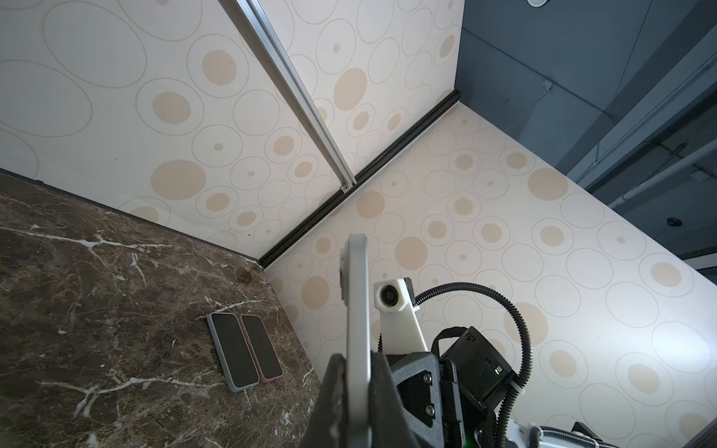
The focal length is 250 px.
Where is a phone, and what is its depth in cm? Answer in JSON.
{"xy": [227, 333], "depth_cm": 50.1}
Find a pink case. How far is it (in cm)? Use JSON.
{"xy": [262, 378], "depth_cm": 50.6}
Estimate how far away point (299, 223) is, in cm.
92.4
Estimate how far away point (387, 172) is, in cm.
91.4
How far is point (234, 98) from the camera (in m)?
0.51
